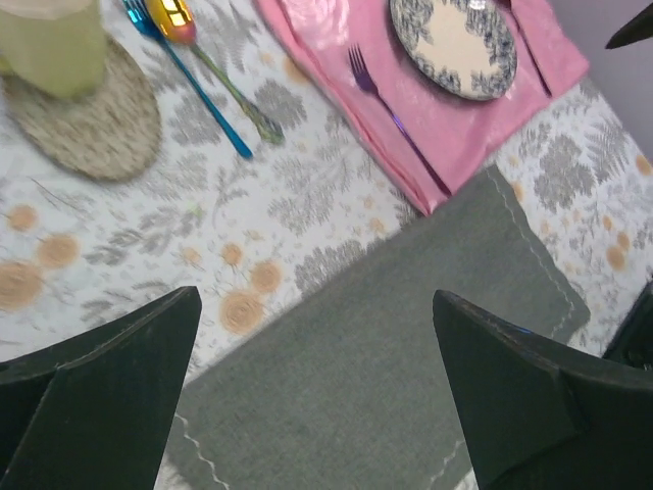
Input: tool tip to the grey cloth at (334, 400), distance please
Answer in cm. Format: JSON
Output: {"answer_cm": 26.3}
